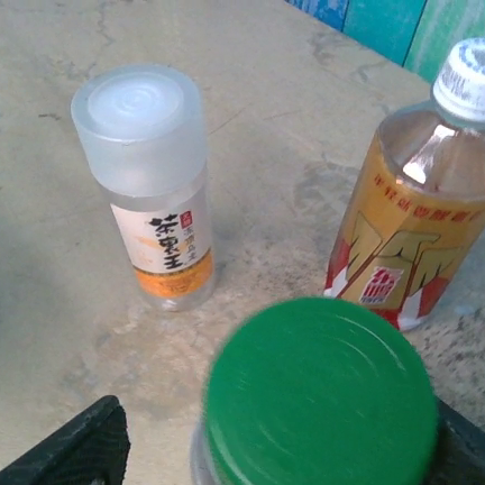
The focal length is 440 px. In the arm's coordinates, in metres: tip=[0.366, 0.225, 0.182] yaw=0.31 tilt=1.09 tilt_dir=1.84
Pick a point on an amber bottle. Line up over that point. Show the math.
Amber bottle: pixel (417, 225)
Spot straight below the gripper: (266, 416)
Gap right in the picture ≈ 0.074 m
Gap up in the picture ≈ 0.103 m
Picture right, in the arm's axes = (cos(yaw), sin(yaw)) = (cos(0.31), sin(0.31)) = (0.952, 0.305)
Picture up, in the arm's axes = (-sin(yaw), cos(yaw)) = (-0.305, 0.952)
Move = gap right · picture right + gap up · picture up = 0.074 · (0.952, 0.305) + 0.103 · (-0.305, 0.952) = (0.039, 0.121) m
Goal = tip + move = (0.366, 0.225) + (0.039, 0.121) = (0.405, 0.346) m
Length of the move = √(0.039² + 0.121²) = 0.127 m
Lined up before moving (within 0.02 m)? 0.127 ≥ 0.02, so no
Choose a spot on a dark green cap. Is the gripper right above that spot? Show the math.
Dark green cap: pixel (318, 410)
Spot straight below the gripper: (266, 416)
Gap right in the picture ≈ 0.007 m
Gap up in the picture ≈ -0.007 m
Picture right, in the arm's axes = (cos(yaw), sin(yaw)) = (cos(0.31), sin(0.31)) = (0.952, 0.305)
Picture up, in the arm's axes = (-sin(yaw), cos(yaw)) = (-0.305, 0.952)
Move = gap right · picture right + gap up · picture up = 0.007 · (0.952, 0.305) + (-0.007) · (-0.305, 0.952) = (0.009, -0.005) m
Goal = tip + move = (0.366, 0.225) + (0.009, -0.005) = (0.375, 0.220) m
Length of the move = √(0.009² + (-0.005)²) = 0.010 m
Lined up (within 0.02 m)? 0.010 < 0.02, so yes
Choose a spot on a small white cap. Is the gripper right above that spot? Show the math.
Small white cap: pixel (478, 76)
Spot straight below the gripper: (266, 416)
Gap right in the picture ≈ 0.080 m
Gap up in the picture ≈ 0.120 m
Picture right, in the arm's axes = (cos(yaw), sin(yaw)) = (cos(0.31), sin(0.31)) = (0.952, 0.305)
Picture up, in the arm's axes = (-sin(yaw), cos(yaw)) = (-0.305, 0.952)
Move = gap right · picture right + gap up · picture up = 0.080 · (0.952, 0.305) + 0.120 · (-0.305, 0.952) = (0.040, 0.139) m
Goal = tip + move = (0.366, 0.225) + (0.040, 0.139) = (0.406, 0.364) m
Length of the move = √(0.040² + 0.139²) = 0.145 m
Lined up (within 0.02 m)? 0.145 ≥ 0.02, so no
